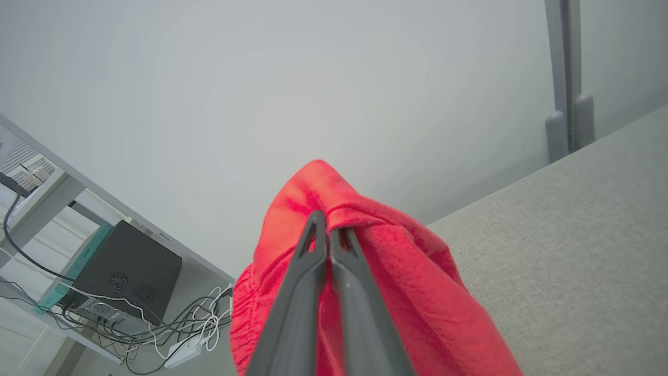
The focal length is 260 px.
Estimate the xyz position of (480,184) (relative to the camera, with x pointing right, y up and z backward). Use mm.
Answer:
(302, 33, -522)

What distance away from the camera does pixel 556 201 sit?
31.5 centimetres

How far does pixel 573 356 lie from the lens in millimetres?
207

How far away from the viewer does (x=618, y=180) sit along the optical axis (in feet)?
0.95

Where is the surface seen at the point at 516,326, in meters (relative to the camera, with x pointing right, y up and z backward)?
(0.181, -0.124, -0.247)

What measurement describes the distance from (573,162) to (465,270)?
22.0 cm

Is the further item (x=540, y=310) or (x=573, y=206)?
(x=573, y=206)

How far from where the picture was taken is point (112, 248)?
1.17 m

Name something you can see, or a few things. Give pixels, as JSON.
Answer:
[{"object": "black computer case", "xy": [126, 266]}]

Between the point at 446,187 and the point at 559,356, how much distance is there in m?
0.35

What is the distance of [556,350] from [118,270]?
61.75 inches

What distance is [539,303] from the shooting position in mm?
249

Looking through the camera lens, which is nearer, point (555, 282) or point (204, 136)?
point (555, 282)

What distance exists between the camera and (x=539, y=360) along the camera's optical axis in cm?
21.9

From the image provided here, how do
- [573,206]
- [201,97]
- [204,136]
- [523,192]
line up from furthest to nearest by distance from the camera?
[204,136], [201,97], [523,192], [573,206]

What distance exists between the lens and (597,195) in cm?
29.1

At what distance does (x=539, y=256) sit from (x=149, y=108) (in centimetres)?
59.8

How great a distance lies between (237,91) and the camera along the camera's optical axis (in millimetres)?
401
